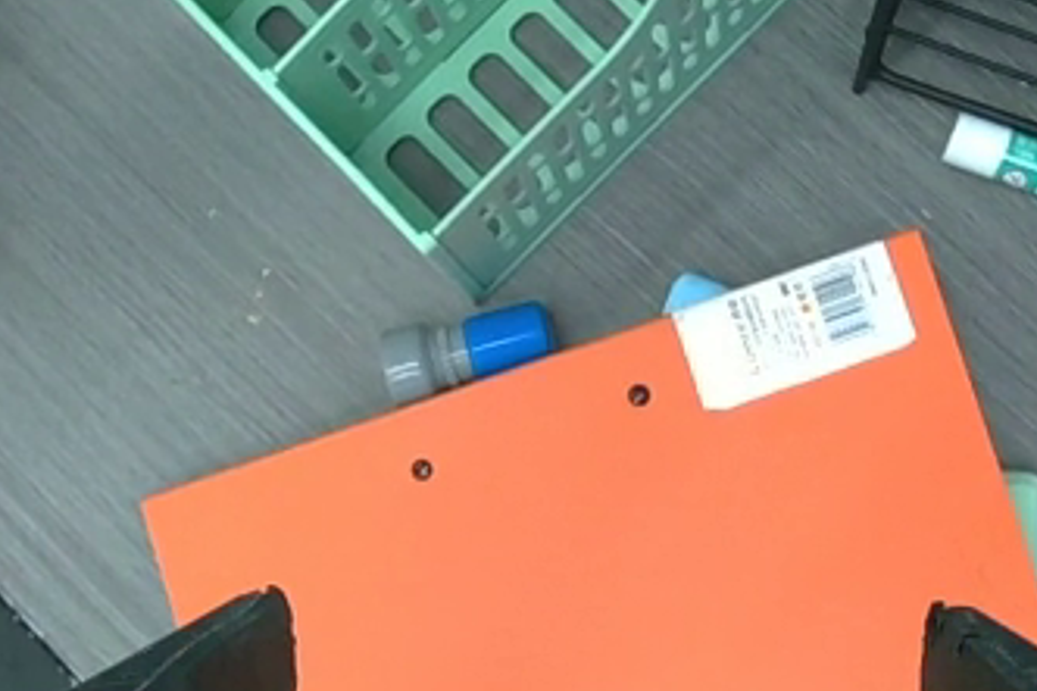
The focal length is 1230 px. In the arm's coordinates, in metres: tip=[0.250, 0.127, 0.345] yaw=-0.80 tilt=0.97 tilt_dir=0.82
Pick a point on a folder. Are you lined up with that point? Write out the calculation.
Folder: pixel (610, 589)
Going straight down, the gripper lands at: (680, 604)
Error right in the picture ≈ -0.026 m
Error up in the picture ≈ 0.006 m
Picture right, in the arm's axes = (cos(yaw), sin(yaw)) = (cos(-0.80), sin(-0.80)) = (0.697, -0.717)
Picture up, in the arm's axes = (-sin(yaw), cos(yaw)) = (0.717, 0.697)
Move = error right × picture right + error up × picture up = -0.026 × (0.697, -0.717) + 0.006 × (0.717, 0.697) = (-0.014, 0.023) m
New position = tip + move = (0.250, 0.127) + (-0.014, 0.023) = (0.236, 0.150) m
Length of the move = √((-0.014)² + 0.023²) = 0.027 m
Lined up (within 0.02 m)? 0.027 ≥ 0.02, so no
